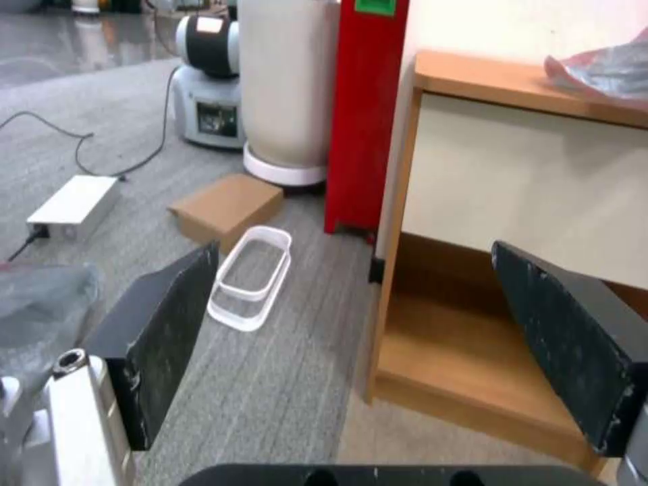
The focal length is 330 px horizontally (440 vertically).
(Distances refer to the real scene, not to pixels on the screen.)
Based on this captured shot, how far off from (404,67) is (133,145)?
1227mm

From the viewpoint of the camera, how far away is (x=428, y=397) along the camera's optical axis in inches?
23.15

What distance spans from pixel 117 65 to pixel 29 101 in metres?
0.898

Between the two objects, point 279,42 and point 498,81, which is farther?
point 279,42

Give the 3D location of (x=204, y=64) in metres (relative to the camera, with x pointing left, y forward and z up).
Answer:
(0.461, 1.259, 0.513)

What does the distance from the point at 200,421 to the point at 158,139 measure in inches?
48.05

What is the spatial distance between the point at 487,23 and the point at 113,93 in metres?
2.106

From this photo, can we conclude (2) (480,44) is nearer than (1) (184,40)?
Yes

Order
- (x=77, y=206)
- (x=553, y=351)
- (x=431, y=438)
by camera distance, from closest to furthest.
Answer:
(x=553, y=351), (x=431, y=438), (x=77, y=206)

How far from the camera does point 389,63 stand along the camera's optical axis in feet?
2.731

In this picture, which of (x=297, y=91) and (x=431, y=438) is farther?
(x=297, y=91)

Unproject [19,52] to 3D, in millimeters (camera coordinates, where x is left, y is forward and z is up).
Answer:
(2367, 2546, 1111)

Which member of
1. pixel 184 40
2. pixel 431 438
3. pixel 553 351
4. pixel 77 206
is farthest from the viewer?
pixel 184 40

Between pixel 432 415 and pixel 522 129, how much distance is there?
15.68 inches

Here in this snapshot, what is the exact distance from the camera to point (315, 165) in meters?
1.133

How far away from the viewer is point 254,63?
1.034 m

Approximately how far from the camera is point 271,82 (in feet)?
3.344

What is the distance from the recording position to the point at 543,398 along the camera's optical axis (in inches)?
22.35

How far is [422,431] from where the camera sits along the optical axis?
580 mm

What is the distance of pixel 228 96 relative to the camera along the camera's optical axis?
1336mm

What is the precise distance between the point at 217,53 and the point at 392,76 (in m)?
0.720

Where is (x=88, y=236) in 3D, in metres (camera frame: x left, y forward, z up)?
(0.663, 0.920, 0.013)

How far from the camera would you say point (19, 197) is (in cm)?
104.8
